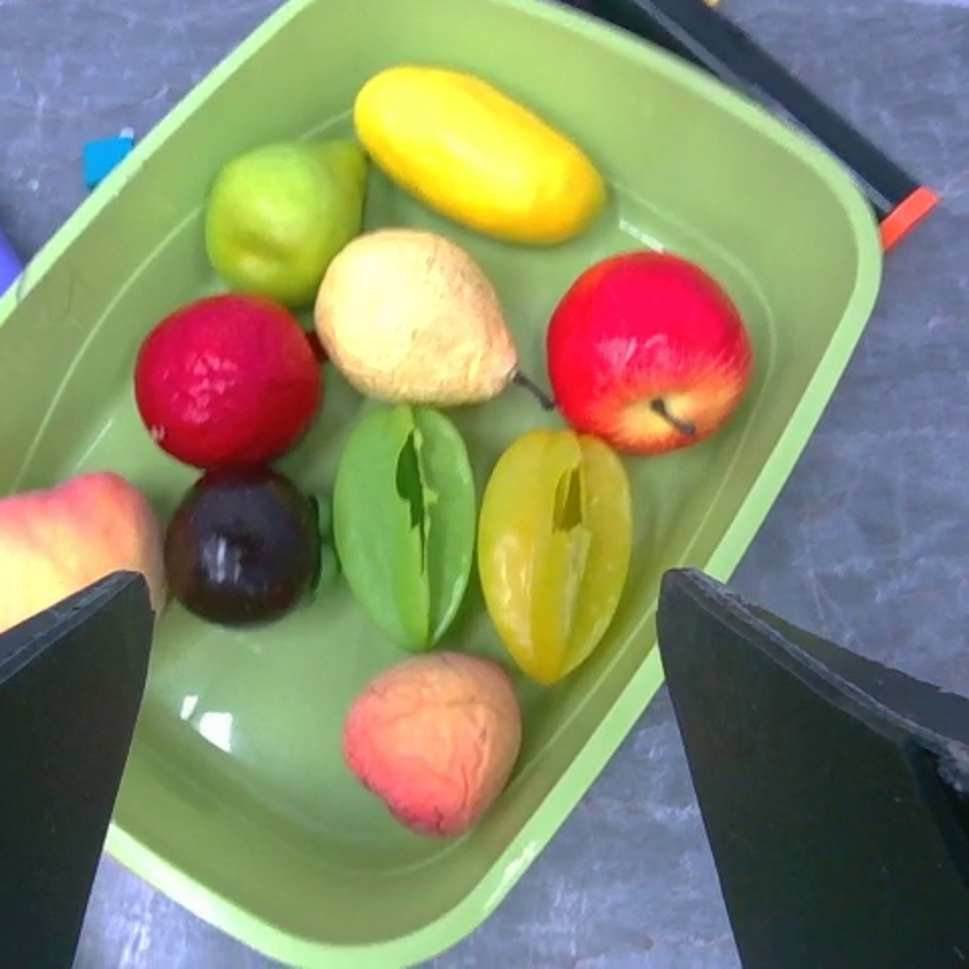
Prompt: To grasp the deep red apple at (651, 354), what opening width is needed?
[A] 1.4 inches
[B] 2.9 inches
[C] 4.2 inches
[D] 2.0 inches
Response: B

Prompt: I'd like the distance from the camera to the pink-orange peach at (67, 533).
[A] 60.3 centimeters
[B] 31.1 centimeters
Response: B

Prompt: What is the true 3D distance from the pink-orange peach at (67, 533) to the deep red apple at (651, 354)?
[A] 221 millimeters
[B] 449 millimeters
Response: A

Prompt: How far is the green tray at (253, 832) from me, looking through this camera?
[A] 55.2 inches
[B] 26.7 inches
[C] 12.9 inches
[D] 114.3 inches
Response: C

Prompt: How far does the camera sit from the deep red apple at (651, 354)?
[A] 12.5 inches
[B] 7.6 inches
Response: A

